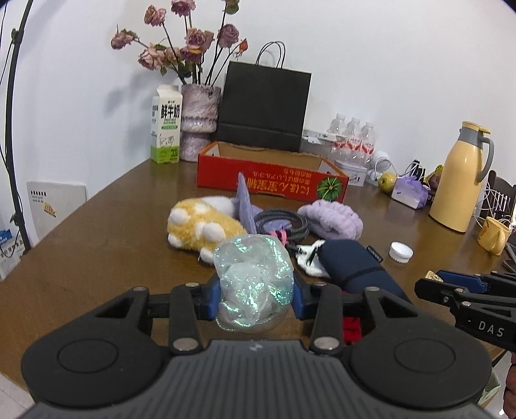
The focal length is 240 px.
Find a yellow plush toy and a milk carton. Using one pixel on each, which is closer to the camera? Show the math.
Yellow plush toy: pixel (196, 226), depth ≈ 25.6 cm
Milk carton: pixel (167, 103), depth ≈ 59.0 cm
Depths: 25.6 < 59.0
Closer to the camera: yellow plush toy
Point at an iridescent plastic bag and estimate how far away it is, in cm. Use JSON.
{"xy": [253, 265], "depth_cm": 13.5}
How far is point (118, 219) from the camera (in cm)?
32.8
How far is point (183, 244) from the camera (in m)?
0.27
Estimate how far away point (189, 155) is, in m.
0.70
